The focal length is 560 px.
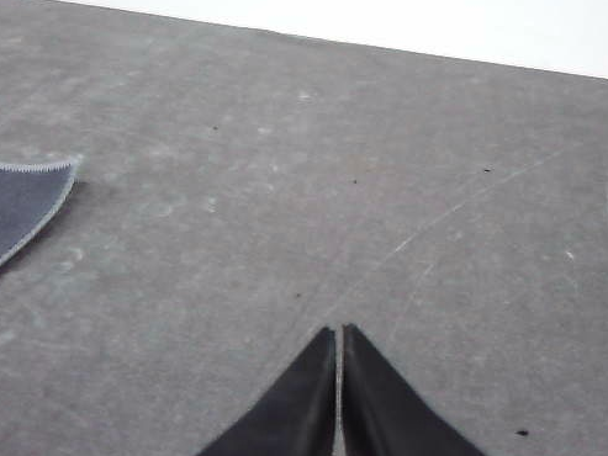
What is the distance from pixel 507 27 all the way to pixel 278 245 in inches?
18.43

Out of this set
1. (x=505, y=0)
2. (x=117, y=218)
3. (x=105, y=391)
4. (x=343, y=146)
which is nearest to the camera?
(x=105, y=391)

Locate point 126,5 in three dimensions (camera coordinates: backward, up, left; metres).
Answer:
(-0.725, 0.286, 0.227)

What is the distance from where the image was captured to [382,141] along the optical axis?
18.47 inches

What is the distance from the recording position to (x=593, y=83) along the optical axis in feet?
2.081

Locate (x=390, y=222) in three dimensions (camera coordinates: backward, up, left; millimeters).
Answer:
(-368, 4, -57)

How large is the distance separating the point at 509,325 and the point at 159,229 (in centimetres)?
21.0

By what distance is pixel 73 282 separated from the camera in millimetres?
302

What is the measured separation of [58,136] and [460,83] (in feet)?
1.330

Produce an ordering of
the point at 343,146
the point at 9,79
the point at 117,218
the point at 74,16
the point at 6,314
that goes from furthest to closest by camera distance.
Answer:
the point at 74,16
the point at 9,79
the point at 343,146
the point at 117,218
the point at 6,314

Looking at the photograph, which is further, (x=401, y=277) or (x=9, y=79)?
(x=9, y=79)

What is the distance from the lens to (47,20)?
0.664 metres

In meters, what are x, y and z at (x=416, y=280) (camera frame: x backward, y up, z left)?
(-0.321, -0.030, -0.065)

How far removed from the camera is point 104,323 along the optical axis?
0.280 meters

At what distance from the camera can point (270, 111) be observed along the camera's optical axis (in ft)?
1.643

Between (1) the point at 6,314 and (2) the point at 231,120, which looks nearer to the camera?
(1) the point at 6,314

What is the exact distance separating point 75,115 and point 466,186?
31.8 centimetres

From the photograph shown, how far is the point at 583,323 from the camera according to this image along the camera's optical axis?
0.300 metres

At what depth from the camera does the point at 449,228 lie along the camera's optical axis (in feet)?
1.204

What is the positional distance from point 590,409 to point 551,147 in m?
0.290

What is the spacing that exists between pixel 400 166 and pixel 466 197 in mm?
60

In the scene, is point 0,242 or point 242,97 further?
point 242,97

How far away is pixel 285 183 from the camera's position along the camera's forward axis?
1.311ft
